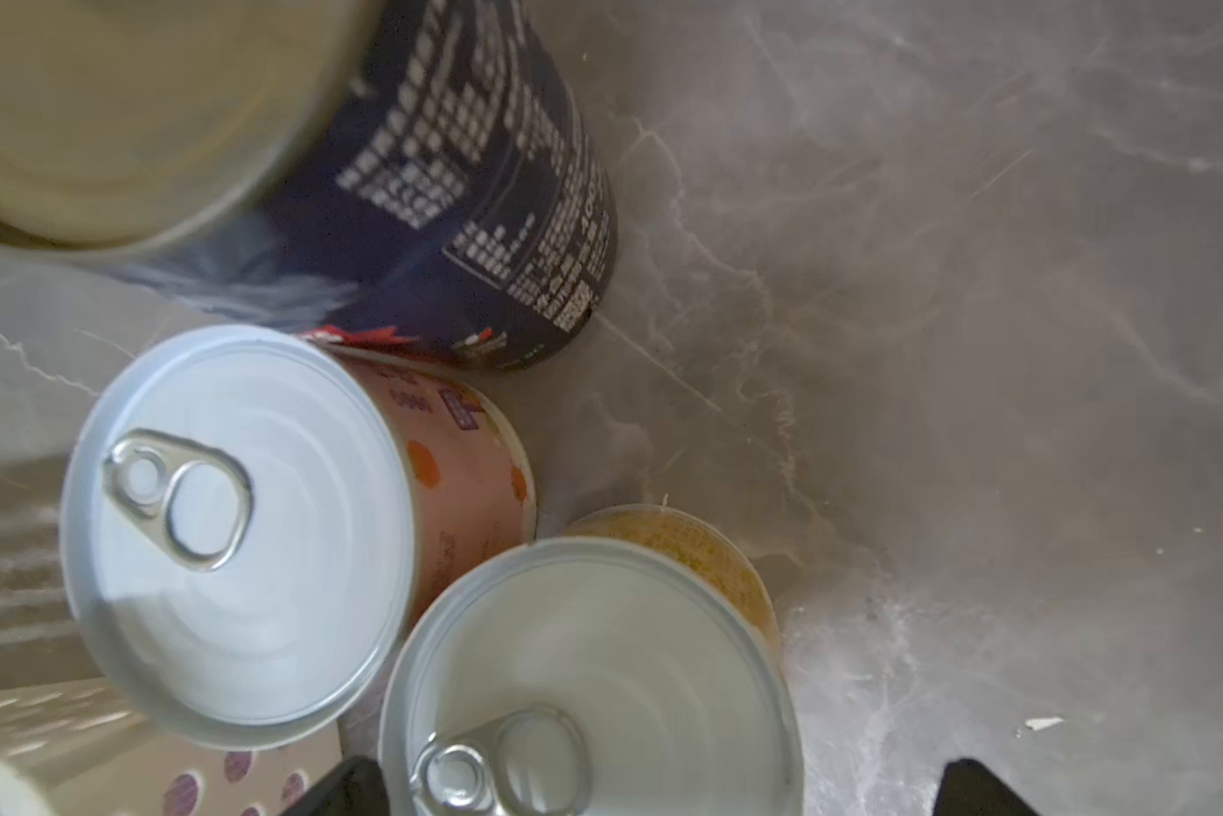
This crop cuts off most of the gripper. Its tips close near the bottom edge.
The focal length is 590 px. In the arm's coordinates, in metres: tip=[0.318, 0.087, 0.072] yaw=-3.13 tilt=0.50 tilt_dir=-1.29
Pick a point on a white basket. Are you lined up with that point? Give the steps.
White basket: pixel (109, 798)
Spot straight below the gripper: (657, 776)
Gap right in the image ≈ -0.098 m
Gap up in the image ≈ -0.007 m
Image right, in the arm's axes = (cos(yaw), sin(yaw)) = (cos(-3.13), sin(-3.13)) = (-1.000, -0.012)
Image up, in the arm's axes = (-sin(yaw), cos(yaw)) = (0.012, -1.000)
Move = gap right × image right + gap up × image up = -0.098 × (-1.000, -0.012) + (-0.007) × (0.012, -1.000) = (0.098, 0.008) m
New position = tip + move = (0.318, 0.087) + (0.098, 0.008) = (0.416, 0.095) m
Length of the move = √(0.098² + 0.008²) = 0.098 m
Lined up (within 0.02 m)? 0.098 ≥ 0.02, so no
